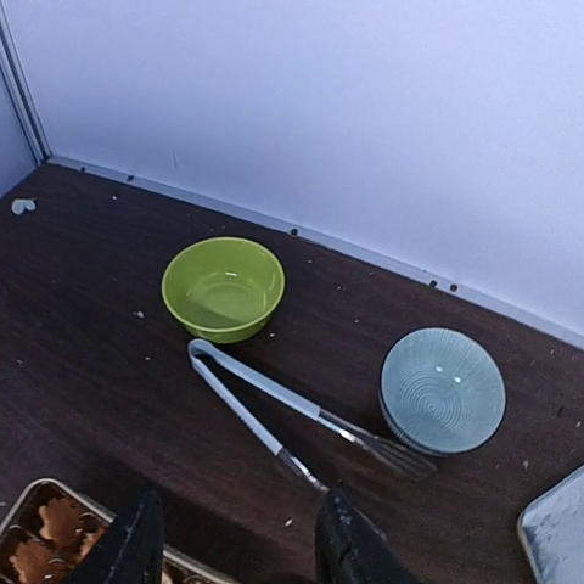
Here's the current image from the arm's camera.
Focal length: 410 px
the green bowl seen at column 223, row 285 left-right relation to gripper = left
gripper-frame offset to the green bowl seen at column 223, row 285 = 1.1 cm left, 7.6 cm down, 31.8 cm forward
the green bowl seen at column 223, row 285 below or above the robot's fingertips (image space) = above
